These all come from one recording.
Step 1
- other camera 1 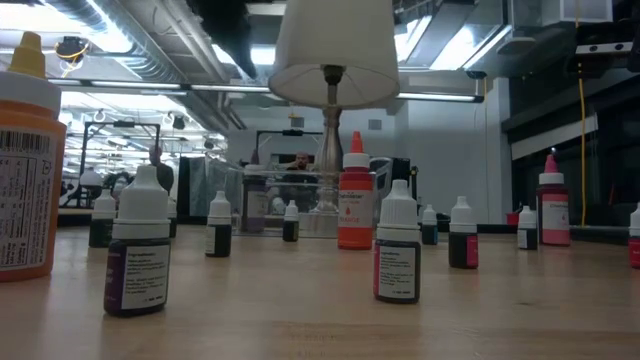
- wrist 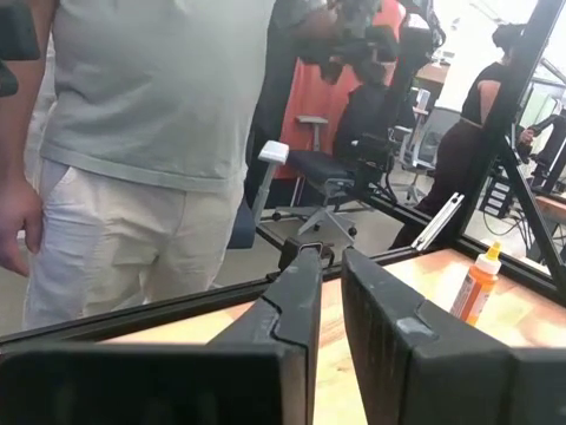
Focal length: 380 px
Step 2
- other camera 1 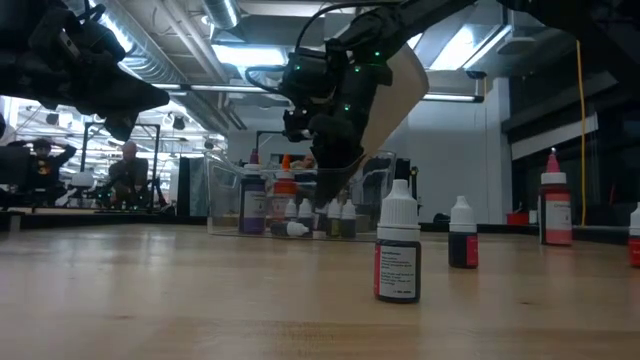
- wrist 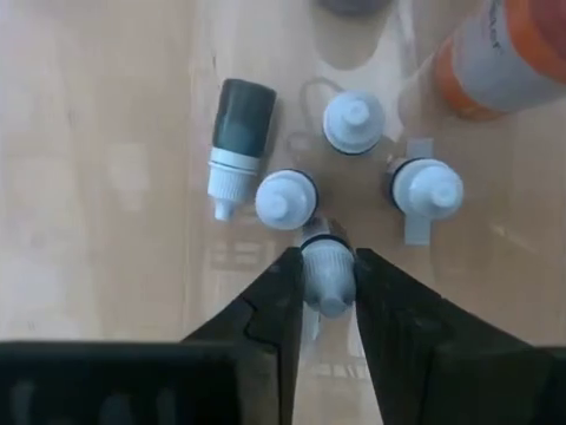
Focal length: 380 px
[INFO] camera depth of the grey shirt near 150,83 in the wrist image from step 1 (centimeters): 44.4
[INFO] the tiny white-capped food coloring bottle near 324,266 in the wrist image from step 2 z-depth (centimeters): 10.1
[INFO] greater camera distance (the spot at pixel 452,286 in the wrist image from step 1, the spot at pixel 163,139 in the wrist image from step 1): spot at pixel 452,286 in the wrist image from step 1
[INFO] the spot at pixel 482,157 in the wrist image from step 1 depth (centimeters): 76.8
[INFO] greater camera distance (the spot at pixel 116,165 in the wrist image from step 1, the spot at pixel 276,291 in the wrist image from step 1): spot at pixel 116,165 in the wrist image from step 1
